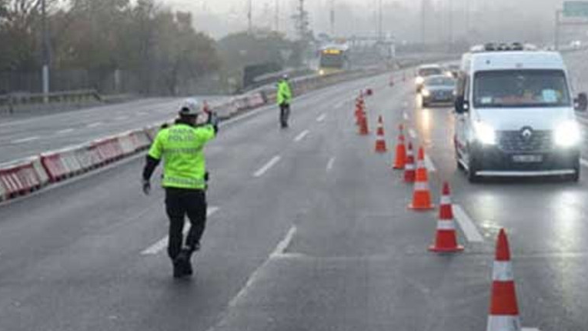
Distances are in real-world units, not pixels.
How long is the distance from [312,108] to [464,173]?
34.2m

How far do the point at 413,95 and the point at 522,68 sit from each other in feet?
156

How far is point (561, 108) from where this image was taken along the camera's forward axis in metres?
22.9

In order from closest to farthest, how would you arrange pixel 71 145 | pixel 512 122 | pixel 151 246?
pixel 151 246 → pixel 512 122 → pixel 71 145

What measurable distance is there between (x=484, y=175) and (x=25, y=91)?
52500 mm

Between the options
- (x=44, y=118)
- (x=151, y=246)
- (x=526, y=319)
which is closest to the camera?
(x=526, y=319)

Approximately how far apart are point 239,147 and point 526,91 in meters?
12.0

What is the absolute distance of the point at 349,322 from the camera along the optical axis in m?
10.1

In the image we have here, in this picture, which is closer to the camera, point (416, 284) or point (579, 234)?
point (416, 284)

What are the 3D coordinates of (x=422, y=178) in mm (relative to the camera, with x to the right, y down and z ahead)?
(1891, 188, 18558)

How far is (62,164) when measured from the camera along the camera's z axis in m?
25.8

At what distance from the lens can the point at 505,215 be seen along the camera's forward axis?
17747mm

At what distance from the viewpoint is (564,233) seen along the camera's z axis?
51.5 ft

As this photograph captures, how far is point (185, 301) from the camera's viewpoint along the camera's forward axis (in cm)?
1133

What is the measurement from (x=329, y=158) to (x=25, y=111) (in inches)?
1390

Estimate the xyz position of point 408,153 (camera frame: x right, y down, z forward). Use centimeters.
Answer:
(245, -26, 2693)

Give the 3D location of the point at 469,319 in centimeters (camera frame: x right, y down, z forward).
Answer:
(142, 124, 1017)

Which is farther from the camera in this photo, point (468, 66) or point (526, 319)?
point (468, 66)

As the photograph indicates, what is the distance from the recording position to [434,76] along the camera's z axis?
2313 inches

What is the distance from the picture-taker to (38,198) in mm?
22093

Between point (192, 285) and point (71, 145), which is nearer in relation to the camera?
point (192, 285)

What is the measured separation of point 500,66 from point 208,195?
20.3 feet

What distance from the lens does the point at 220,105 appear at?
53.4 meters
